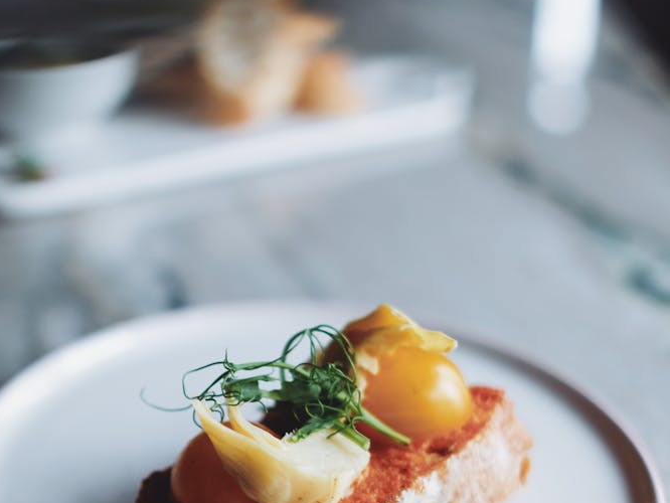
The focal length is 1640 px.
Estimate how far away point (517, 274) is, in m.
0.66
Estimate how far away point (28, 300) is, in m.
0.64
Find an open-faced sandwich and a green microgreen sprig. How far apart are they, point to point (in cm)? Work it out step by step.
Open-faced sandwich: at (334, 461), depth ≈ 44.0 cm
Green microgreen sprig: at (298, 386), depth ≈ 45.9 cm
Offset in the image plane ≈ 2.1 cm
Depth offset = 45.9 − 44.0 = 1.9 cm
Total distance = √(offset in the image plane² + depth offset²) = √(2.1² + 1.9²) = 2.8 cm
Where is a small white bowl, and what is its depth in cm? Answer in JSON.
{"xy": [38, 86], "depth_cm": 72.6}
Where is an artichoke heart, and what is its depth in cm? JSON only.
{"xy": [286, 464], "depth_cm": 43.0}
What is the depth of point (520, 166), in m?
0.78
